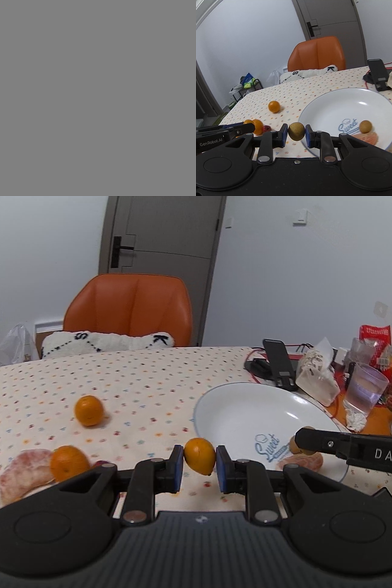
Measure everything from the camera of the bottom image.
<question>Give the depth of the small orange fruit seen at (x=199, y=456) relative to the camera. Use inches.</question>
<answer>5.8 in</answer>
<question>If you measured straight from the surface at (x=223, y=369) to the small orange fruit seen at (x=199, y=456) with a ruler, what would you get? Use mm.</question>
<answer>324 mm</answer>
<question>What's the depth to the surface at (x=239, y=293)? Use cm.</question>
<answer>138.6 cm</answer>
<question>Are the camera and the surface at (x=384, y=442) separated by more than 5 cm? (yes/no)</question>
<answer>yes</answer>
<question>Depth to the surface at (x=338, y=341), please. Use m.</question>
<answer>0.798 m</answer>
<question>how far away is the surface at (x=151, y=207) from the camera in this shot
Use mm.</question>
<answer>1170 mm</answer>
